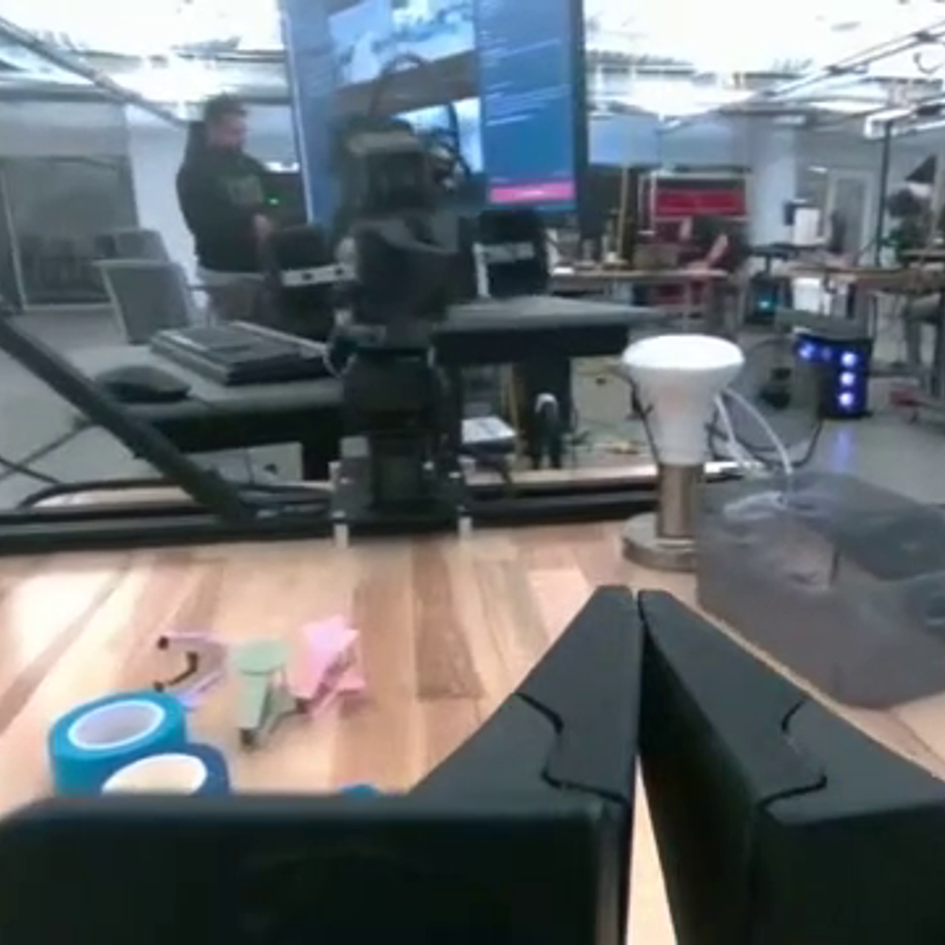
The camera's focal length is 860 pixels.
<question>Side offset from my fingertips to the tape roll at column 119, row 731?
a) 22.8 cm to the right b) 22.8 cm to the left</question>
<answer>b</answer>
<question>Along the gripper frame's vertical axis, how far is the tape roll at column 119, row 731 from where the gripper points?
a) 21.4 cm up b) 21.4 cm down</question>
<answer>b</answer>
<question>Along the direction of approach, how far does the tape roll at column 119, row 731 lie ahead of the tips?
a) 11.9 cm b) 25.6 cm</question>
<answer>b</answer>
